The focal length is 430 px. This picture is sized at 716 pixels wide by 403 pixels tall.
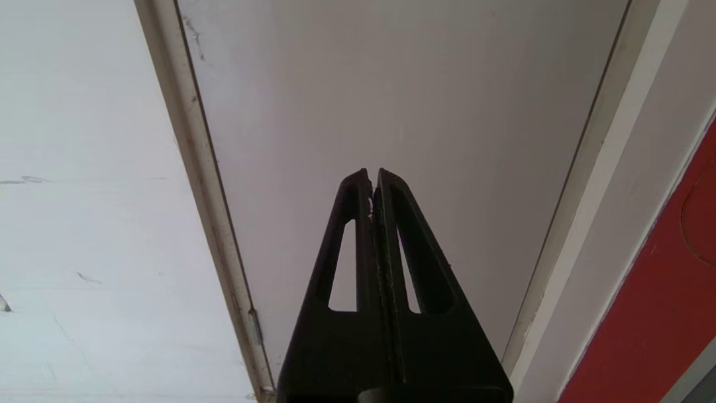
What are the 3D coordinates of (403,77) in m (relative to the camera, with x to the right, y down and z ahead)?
(0.056, -0.153, 0.536)

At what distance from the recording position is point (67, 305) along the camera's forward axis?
747mm

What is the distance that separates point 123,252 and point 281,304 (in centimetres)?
29.2

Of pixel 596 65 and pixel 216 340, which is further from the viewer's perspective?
pixel 216 340

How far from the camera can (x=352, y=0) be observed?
0.480 m

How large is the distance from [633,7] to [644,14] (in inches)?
0.60

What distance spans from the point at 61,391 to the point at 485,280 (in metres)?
0.961

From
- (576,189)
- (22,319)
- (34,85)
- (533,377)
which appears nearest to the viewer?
(34,85)

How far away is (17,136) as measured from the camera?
53.4cm

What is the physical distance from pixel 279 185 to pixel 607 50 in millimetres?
455

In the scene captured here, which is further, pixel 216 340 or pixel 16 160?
pixel 216 340

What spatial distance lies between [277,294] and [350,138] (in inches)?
13.95

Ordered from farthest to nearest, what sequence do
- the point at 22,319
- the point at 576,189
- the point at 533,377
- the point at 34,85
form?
the point at 533,377 > the point at 22,319 > the point at 576,189 > the point at 34,85

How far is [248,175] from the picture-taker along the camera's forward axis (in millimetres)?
620

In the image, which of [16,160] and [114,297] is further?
[114,297]

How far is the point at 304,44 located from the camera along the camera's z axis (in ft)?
1.663

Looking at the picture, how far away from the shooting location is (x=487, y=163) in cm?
61.6

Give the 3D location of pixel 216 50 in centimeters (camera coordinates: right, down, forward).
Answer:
(-16.9, -18.2, 50.6)

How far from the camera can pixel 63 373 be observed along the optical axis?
88.8cm

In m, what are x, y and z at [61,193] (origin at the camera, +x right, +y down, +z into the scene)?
(-0.427, -0.011, 0.592)

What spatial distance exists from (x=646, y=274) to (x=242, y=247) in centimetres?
62.0

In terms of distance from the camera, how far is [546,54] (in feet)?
1.715

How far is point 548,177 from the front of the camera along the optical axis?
0.632 metres
